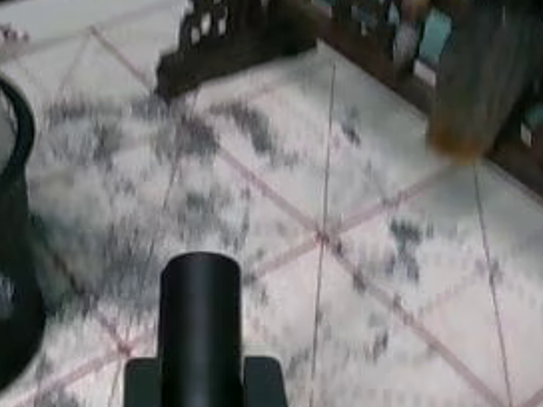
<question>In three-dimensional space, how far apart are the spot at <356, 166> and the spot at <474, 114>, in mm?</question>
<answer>~106mm</answer>
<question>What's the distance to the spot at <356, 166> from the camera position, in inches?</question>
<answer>~15.4in</answer>
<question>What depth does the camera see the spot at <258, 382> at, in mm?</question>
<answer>~165mm</answer>
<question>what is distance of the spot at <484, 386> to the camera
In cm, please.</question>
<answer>~31.1cm</answer>
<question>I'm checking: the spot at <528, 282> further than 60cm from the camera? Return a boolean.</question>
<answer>false</answer>
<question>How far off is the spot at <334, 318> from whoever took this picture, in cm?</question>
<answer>~32.5cm</answer>
